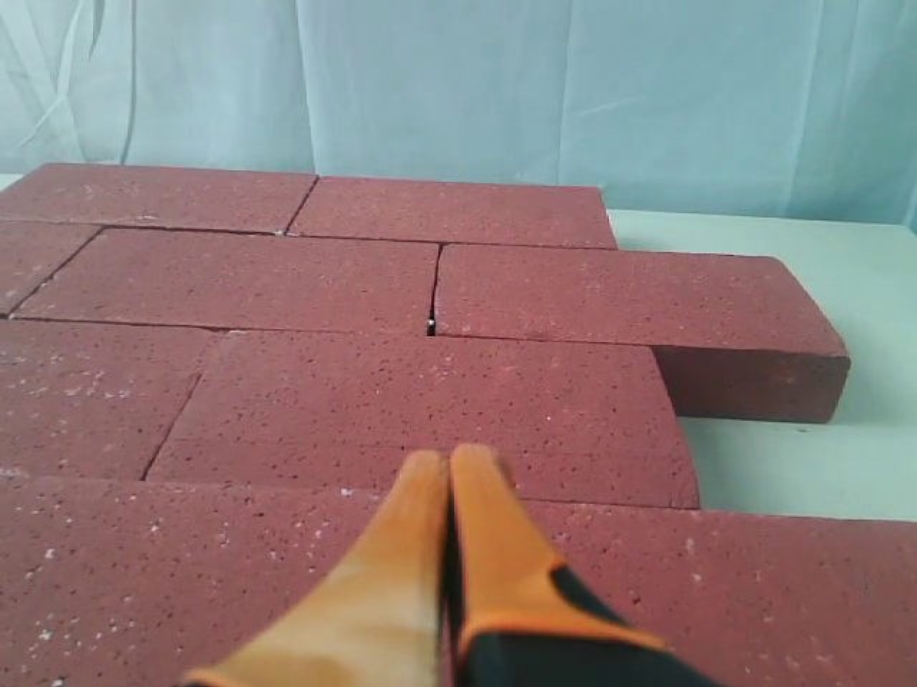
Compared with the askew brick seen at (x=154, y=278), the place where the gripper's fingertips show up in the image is lower.
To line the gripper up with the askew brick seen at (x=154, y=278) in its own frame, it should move 0.185 metres to the left and 0.062 metres down.
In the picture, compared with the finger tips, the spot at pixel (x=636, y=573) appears lower.
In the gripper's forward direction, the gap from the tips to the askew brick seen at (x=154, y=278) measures 0.326 metres.
